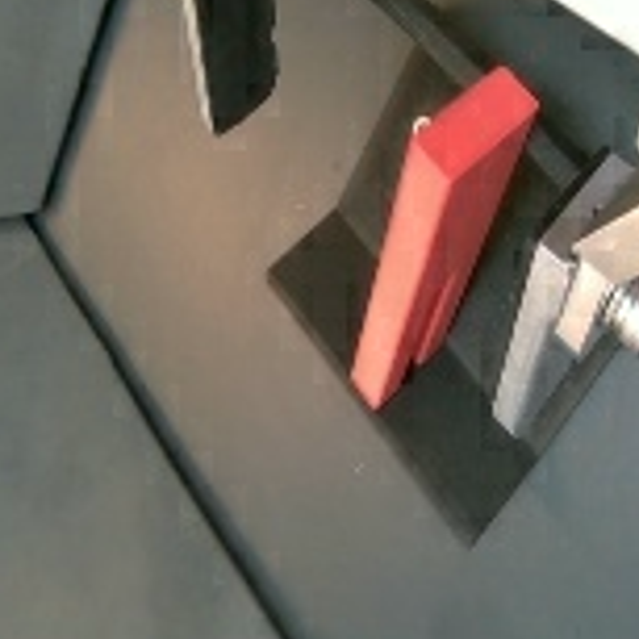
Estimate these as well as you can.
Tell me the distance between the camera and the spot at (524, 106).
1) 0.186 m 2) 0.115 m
1)
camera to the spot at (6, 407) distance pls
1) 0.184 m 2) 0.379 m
2)
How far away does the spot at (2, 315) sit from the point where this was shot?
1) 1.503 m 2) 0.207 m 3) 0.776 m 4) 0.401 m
4)
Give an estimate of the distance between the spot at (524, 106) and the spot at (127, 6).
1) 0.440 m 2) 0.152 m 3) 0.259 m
3)
